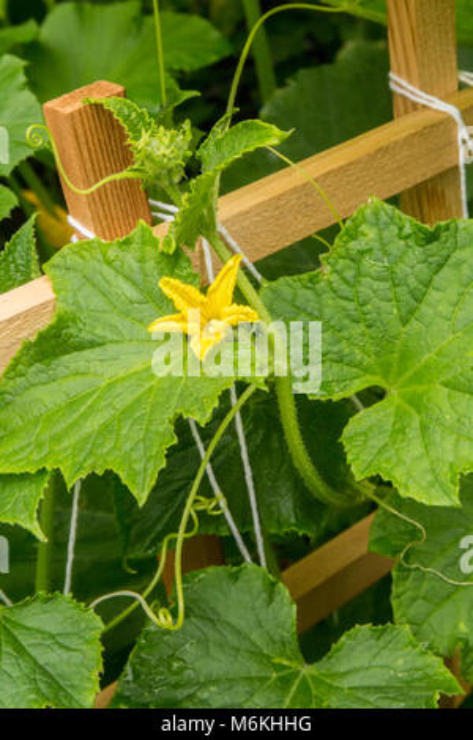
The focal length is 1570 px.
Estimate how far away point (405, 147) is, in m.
0.97
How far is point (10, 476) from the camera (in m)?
0.85
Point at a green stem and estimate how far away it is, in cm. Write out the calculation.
Pixel: (290, 408)
Edge pixels: (215, 235), (331, 503)
Size in pixels = √((331 − 215)² + (503 − 235)²) = 292 px
Real size ≈ 16.8 cm
Depth = focal length × real size ÷ size in pixels = 1570 × 16.8 ÷ 292 = 90.3 cm
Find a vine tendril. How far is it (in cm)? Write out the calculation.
Pixel: (182, 536)
Edge pixels: (106, 630), (251, 384)
Size in pixels = √((251 − 106)² + (630 − 384)²) = 286 px
Real size ≈ 17.2 cm
Depth = focal length × real size ÷ size in pixels = 1570 × 17.2 ÷ 286 = 94.4 cm
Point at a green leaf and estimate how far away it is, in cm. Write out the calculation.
Pixel: (270, 657)
Edge pixels: (137, 644), (456, 682)
Size in pixels = √((456 − 137)² + (682 − 644)²) = 321 px
Real size ≈ 18.1 cm
Depth = focal length × real size ÷ size in pixels = 1570 × 18.1 ÷ 321 = 88.5 cm
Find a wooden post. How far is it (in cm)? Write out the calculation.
Pixel: (106, 205)
Edge pixels: (78, 92), (205, 564)
Size in pixels = √((205 − 78)² + (564 − 92)²) = 489 px
Real size ≈ 27.4 cm
Depth = focal length × real size ÷ size in pixels = 1570 × 27.4 ÷ 489 = 88.0 cm
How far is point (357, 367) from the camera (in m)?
0.88
